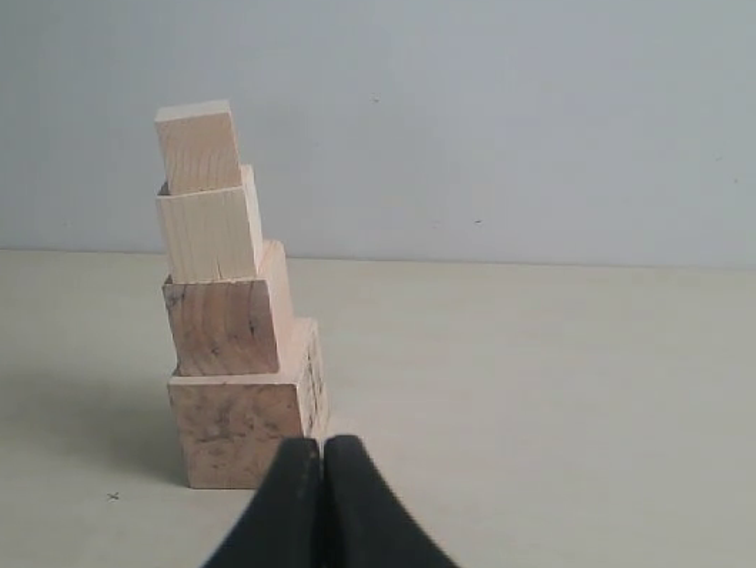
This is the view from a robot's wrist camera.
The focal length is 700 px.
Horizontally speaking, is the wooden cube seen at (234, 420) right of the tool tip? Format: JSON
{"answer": false}
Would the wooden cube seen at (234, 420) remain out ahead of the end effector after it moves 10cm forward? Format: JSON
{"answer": true}
